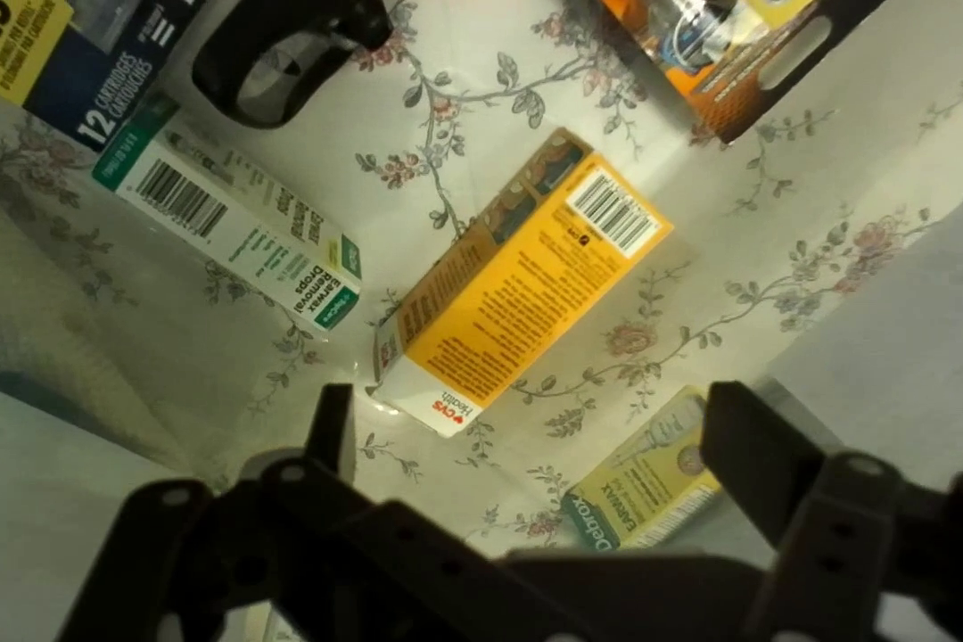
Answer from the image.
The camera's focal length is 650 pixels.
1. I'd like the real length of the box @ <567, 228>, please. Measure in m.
0.138 m
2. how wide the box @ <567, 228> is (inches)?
2.5 in
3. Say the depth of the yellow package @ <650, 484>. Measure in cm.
36.0 cm
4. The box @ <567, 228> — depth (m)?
0.263 m
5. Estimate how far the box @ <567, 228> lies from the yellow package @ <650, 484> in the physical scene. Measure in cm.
17.3 cm
